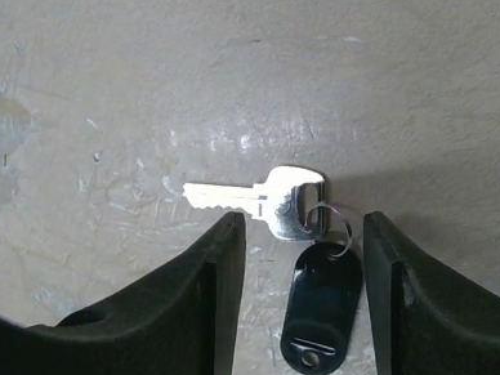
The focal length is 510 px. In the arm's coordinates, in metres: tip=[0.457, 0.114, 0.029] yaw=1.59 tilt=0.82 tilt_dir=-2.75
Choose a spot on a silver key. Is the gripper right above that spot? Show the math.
Silver key: at (275, 201)
Going straight down, the gripper lands at: (319, 213)
Gap right in the image ≈ -0.016 m
Gap up in the image ≈ 0.002 m
Image right, in the arm's axes = (cos(yaw), sin(yaw)) = (cos(1.59), sin(1.59)) = (-0.019, 1.000)
Image up, in the arm's axes = (-sin(yaw), cos(yaw)) = (-1.000, -0.019)
Move = gap right × image right + gap up × image up = -0.016 × (-0.019, 1.000) + 0.002 × (-1.000, -0.019) = (-0.002, -0.016) m
Target = tip + move = (0.457, 0.114) + (-0.002, -0.016) = (0.455, 0.098) m
Distance to move = √((-0.002)² + (-0.016)²) = 0.016 m
Lined up (within 0.02 m)? 0.016 < 0.02, so yes
